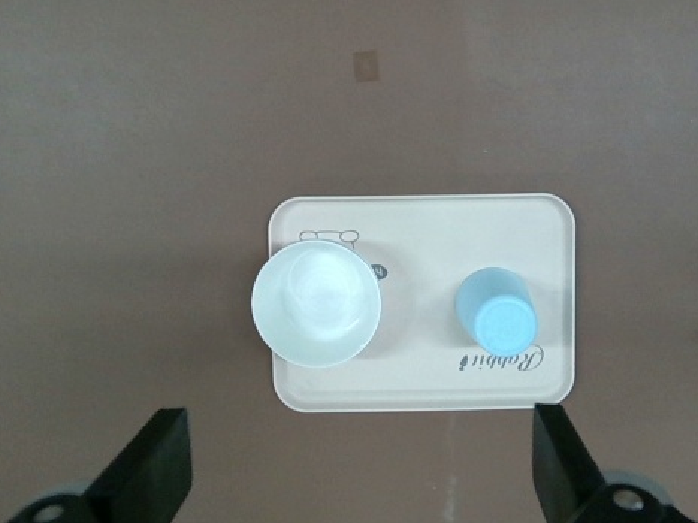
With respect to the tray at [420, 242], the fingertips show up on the left side of the frame.
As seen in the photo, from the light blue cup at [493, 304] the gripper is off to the left.
